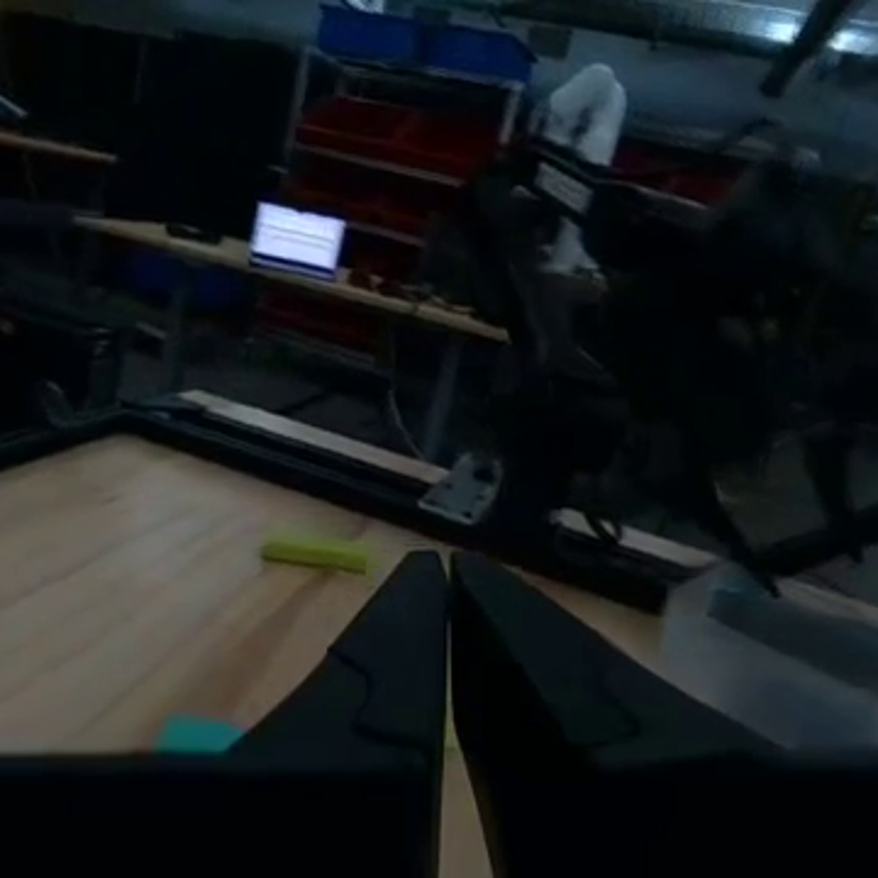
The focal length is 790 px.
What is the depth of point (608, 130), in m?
2.31
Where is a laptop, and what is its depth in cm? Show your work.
Location: (298, 240)
Edges: (255, 233), (339, 249)
Size in the image = √((339 − 255)² + (249 − 233)²) = 86 px
Physical size ≈ 31.3 cm
Depth = focal length × physical size / size in the image = 790 × 31.3 / 86 = 287.5 cm
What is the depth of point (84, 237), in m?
3.49
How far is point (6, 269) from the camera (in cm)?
343.6
